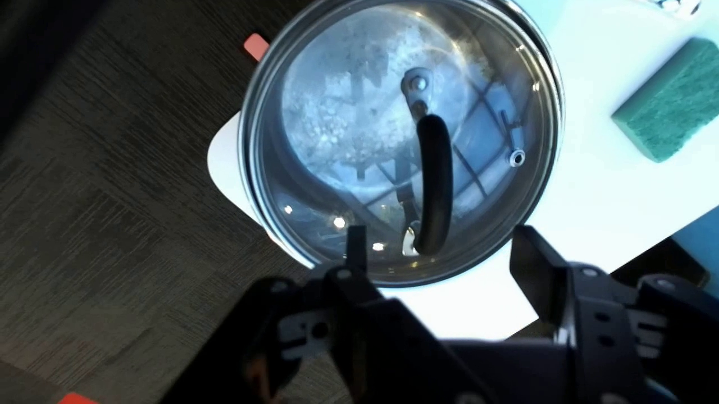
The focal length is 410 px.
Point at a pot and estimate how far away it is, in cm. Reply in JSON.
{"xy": [403, 118], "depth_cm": 31.2}
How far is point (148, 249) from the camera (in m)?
1.081
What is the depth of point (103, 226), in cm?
103.0
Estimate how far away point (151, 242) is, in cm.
107.3
